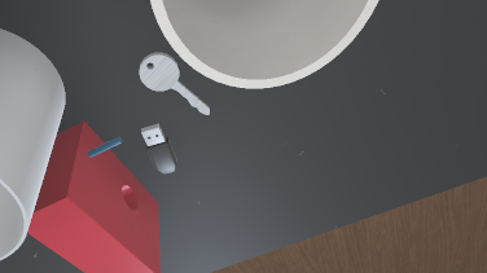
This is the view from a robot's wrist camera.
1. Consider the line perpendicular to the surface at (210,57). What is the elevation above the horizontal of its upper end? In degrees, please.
2 degrees
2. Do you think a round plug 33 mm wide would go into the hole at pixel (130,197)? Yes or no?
no
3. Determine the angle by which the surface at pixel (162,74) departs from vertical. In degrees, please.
90 degrees
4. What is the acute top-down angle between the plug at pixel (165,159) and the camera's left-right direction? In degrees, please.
79 degrees
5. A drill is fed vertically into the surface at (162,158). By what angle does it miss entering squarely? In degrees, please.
0 degrees
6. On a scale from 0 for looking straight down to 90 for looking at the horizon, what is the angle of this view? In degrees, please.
38 degrees
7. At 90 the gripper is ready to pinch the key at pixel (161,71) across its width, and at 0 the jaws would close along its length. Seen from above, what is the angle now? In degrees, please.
56 degrees
